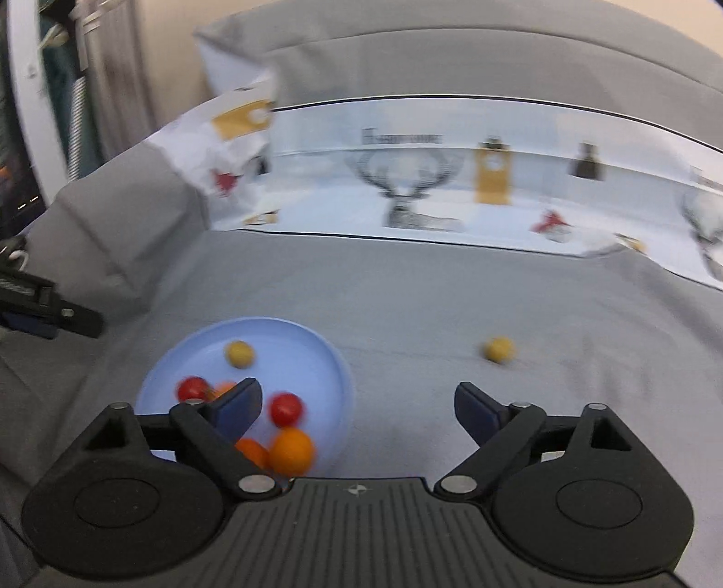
> the point at (491,268) or the point at (303,376) nearer to camera
Answer in JSON.
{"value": "point at (303,376)"}
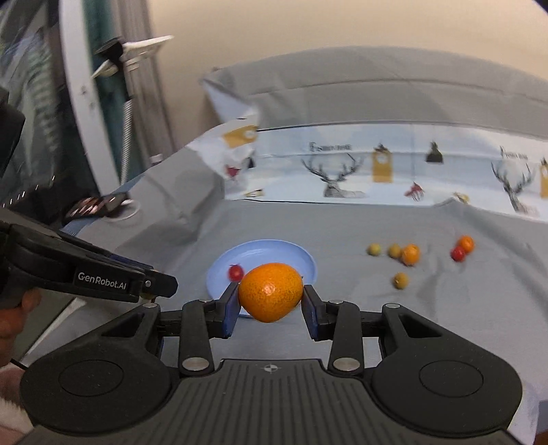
> the point at (468,109) or the point at (486,220) nearer to camera
Answer in JSON.
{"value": "point at (486,220)"}
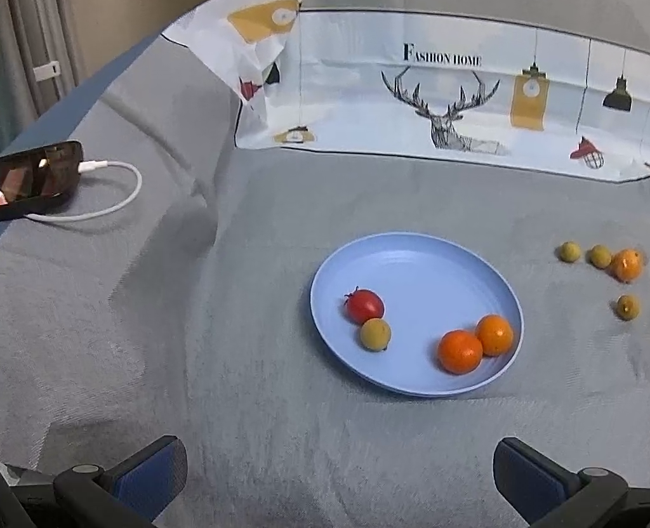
> the point at (487,303) or the point at (390,487) nearer to camera
Answer in JSON.
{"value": "point at (390,487)"}
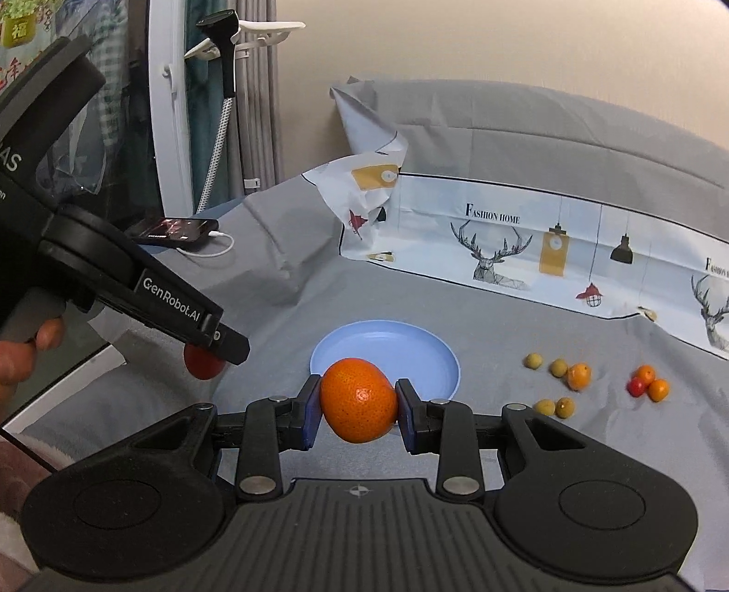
> the point at (238,150) or the point at (274,416) nearer to camera
Answer in JSON.
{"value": "point at (274,416)"}
